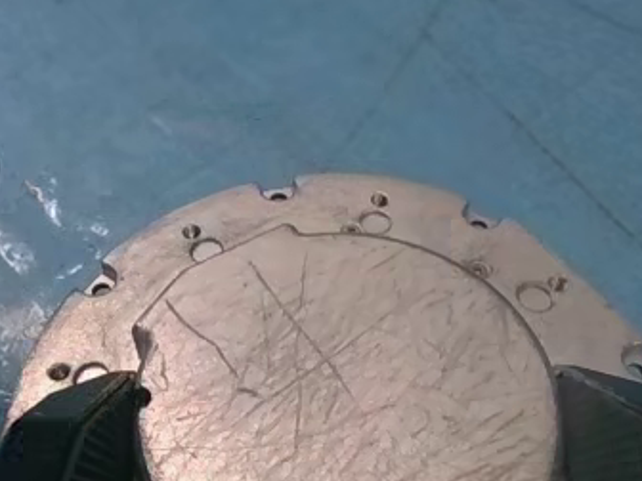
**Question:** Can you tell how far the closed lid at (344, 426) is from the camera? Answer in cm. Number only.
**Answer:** 9.6

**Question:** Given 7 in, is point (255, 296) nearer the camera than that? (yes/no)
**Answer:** Yes

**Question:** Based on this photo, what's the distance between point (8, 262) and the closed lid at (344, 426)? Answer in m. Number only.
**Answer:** 0.107

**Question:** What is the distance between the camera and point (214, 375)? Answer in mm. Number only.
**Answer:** 101

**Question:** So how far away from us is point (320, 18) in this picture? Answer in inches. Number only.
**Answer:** 8.8

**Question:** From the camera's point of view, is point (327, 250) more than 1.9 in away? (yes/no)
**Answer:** Yes

